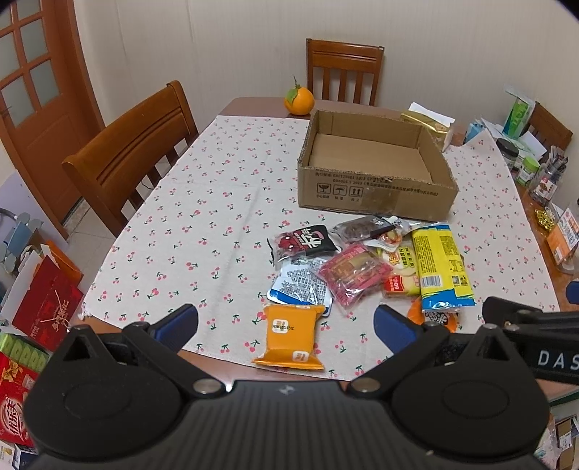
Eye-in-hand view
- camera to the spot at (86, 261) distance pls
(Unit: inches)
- The camera is 51.7 inches from the spot at (86, 261).
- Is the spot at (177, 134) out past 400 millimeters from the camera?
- yes
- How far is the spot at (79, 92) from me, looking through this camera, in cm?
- The camera is 126.0 centimeters from the spot at (79, 92).
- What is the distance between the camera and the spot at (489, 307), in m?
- Its depth is about 0.129 meters.
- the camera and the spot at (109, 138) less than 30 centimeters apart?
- no
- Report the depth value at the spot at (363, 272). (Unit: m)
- Roughly 0.318 meters from the viewpoint.
